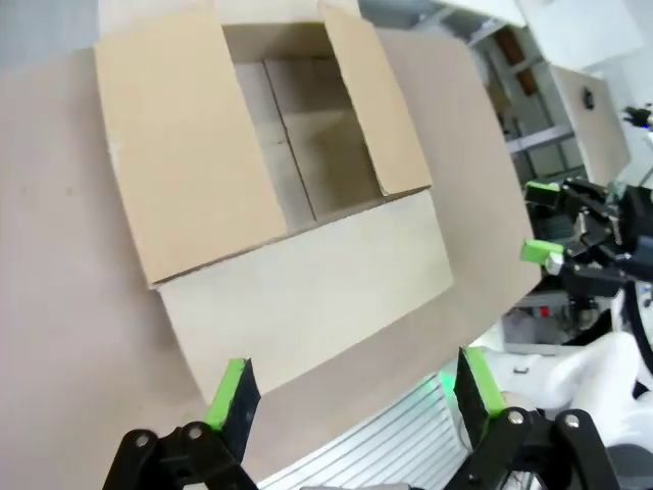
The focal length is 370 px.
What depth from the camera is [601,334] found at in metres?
1.673

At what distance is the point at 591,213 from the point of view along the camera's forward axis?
271 millimetres

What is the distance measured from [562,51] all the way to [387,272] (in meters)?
1.911

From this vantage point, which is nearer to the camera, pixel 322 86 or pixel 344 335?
pixel 344 335

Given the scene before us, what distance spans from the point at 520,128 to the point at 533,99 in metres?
0.531

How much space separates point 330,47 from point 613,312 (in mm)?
1731

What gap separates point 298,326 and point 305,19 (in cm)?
37.0

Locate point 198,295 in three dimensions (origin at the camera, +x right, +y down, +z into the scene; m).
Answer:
(-0.119, 0.028, 0.308)

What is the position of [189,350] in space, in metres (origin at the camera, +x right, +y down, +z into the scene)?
(-0.127, 0.076, 0.301)

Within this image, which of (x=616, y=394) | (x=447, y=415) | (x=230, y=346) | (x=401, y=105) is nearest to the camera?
(x=230, y=346)

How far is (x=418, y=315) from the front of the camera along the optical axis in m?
0.576

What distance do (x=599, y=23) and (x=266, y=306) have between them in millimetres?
2105

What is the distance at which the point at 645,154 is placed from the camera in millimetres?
2105

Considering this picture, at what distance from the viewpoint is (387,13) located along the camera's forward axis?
1116 mm

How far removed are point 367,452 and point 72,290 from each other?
58.2 cm

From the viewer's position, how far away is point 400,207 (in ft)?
1.395

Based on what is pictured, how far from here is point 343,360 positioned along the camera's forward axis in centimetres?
49.6

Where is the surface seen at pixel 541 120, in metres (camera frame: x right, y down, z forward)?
(1.897, -1.306, 2.837)

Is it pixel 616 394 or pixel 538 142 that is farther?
pixel 538 142

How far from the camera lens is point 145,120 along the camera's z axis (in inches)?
11.01

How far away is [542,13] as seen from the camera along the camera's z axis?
1.396m

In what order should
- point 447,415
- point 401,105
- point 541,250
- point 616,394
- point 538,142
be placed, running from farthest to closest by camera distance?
point 538,142 > point 447,415 > point 616,394 > point 401,105 > point 541,250

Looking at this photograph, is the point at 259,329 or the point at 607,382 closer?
the point at 259,329
